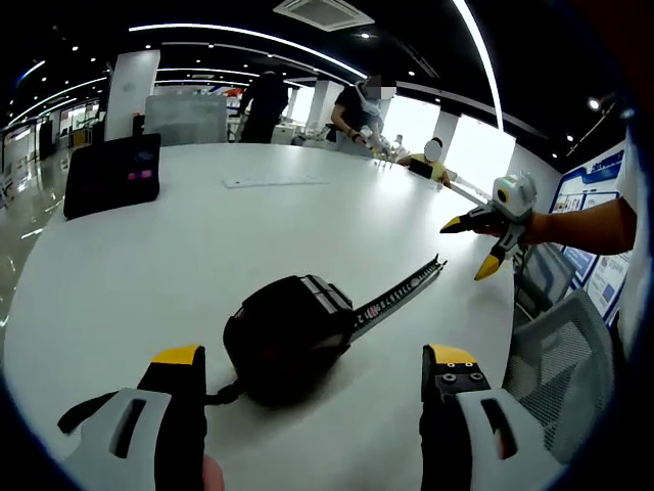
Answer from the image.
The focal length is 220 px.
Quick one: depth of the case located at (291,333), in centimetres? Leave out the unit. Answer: 10.1
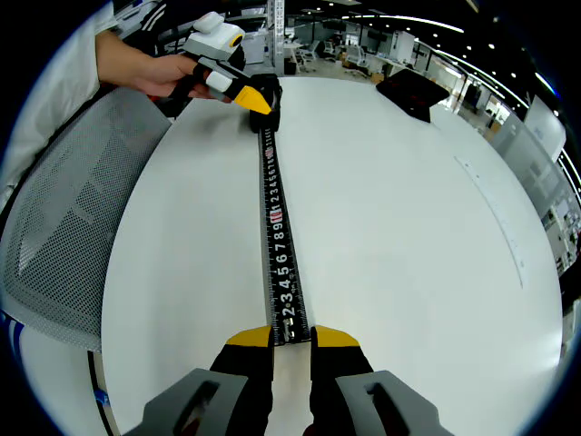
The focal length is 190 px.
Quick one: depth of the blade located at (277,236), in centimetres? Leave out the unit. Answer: 15.6
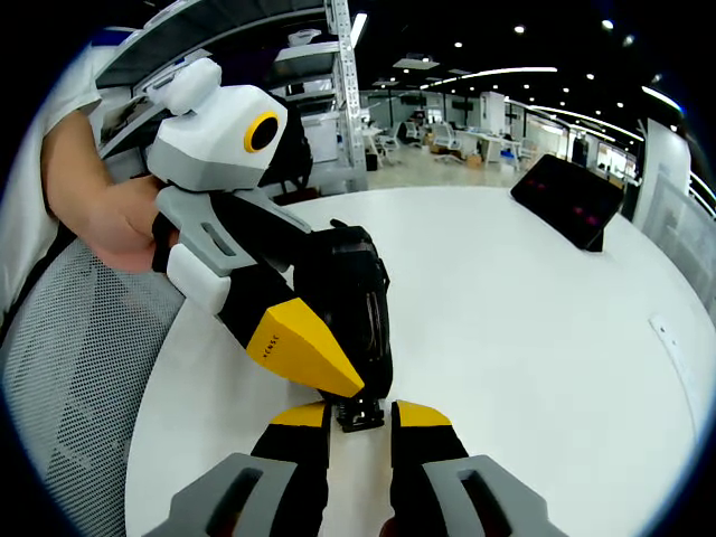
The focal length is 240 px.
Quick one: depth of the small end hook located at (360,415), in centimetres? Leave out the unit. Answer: 11.6
